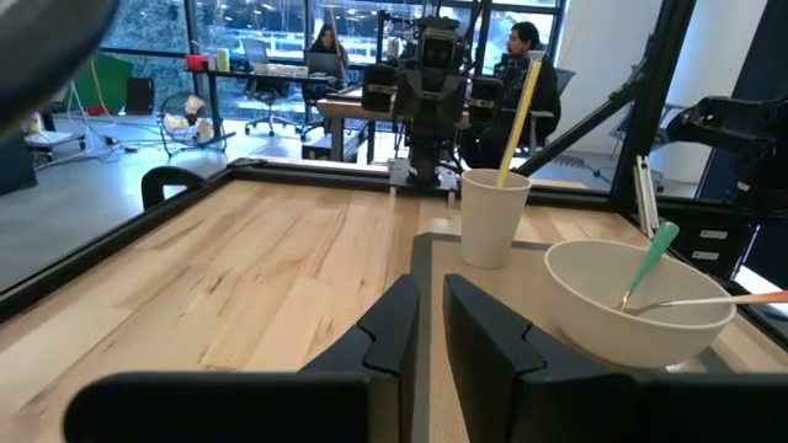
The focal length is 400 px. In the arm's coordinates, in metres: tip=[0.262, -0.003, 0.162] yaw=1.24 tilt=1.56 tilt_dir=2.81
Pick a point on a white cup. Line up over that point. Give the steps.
White cup: at (493, 222)
Spot straight below the gripper: below the picture
Gap right in the picture: about 0.107 m
Gap up in the picture: about 0.363 m
Picture right, in the arm's axes = (cos(yaw), sin(yaw)) = (cos(1.24), sin(1.24)) = (0.325, 0.946)
Picture up, in the arm's axes = (-sin(yaw), cos(yaw)) = (-0.946, 0.325)
Move = gap right * picture right + gap up * picture up = 0.107 * (0.325, 0.946) + 0.363 * (-0.946, 0.325) = (-0.309, 0.219) m
Target = tip + move = (0.262, -0.003) + (-0.309, 0.219) = (-0.047, 0.216) m
Length of the move = sqrt((-0.309)^2 + 0.219^2) = 0.379 m
Lined up already (within 0.02 m)? 0.379 >= 0.02, so no
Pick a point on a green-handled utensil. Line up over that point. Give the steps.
Green-handled utensil: at (653, 246)
Spot straight below the gripper: below the picture
Gap right in the picture: about 0.254 m
Gap up in the picture: about 0.280 m
Picture right, in the arm's axes = (cos(yaw), sin(yaw)) = (cos(1.24), sin(1.24)) = (0.325, 0.946)
Picture up, in the arm's axes = (-sin(yaw), cos(yaw)) = (-0.946, 0.325)
Move = gap right * picture right + gap up * picture up = 0.254 * (0.325, 0.946) + 0.280 * (-0.946, 0.325) = (-0.182, 0.331) m
Target = tip + move = (0.262, -0.003) + (-0.182, 0.331) = (0.080, 0.328) m
Length of the move = sqrt((-0.182)^2 + 0.331^2) = 0.378 m
Lined up already (within 0.02 m)? 0.378 >= 0.02, so no
